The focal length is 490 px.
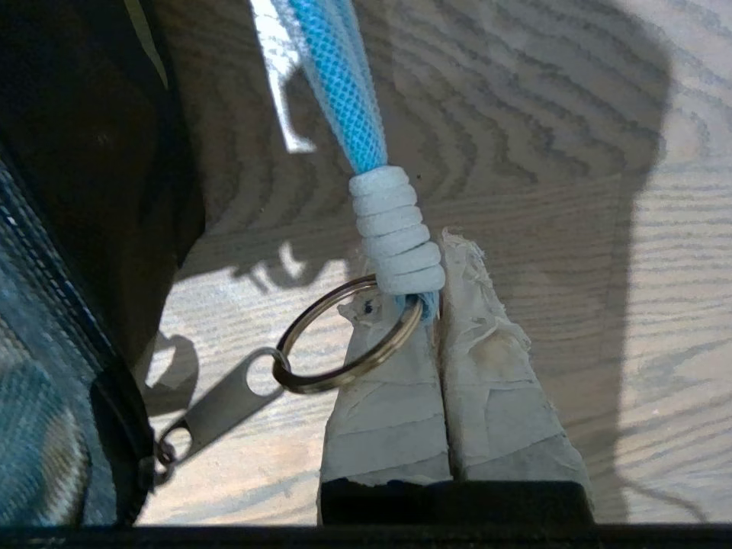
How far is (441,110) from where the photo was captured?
228 mm

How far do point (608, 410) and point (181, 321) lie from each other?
0.283m

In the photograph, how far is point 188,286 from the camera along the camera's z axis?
248mm

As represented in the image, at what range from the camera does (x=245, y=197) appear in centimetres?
23.3

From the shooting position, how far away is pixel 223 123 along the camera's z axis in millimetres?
217

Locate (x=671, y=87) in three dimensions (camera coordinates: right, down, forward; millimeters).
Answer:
(152, -93, 239)

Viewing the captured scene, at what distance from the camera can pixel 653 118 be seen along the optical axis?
24.5 centimetres

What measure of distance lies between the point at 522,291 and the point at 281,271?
0.135 m

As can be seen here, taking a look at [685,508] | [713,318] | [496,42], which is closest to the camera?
[496,42]

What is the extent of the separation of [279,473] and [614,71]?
0.294 metres

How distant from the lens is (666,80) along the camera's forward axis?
23.7cm

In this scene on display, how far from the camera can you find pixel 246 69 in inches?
8.23

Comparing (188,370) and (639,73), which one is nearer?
(639,73)

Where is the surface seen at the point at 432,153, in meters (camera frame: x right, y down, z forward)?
(0.032, -0.058, 0.236)

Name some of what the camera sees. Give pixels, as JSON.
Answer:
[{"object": "blue mesh pull cord", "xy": [341, 75]}, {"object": "split key ring", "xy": [341, 335]}, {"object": "white wound collar", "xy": [396, 232]}]

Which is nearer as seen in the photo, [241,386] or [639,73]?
[639,73]

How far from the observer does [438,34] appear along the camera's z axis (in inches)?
8.41

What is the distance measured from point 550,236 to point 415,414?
21.4 cm
